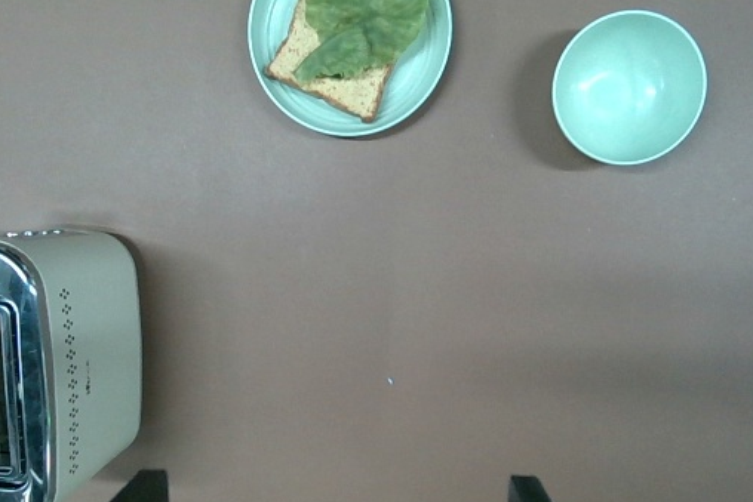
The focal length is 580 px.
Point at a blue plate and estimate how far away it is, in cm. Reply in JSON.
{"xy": [418, 71], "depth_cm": 56.5}
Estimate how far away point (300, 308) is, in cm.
61.6
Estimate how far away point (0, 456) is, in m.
0.490
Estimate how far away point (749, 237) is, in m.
0.571
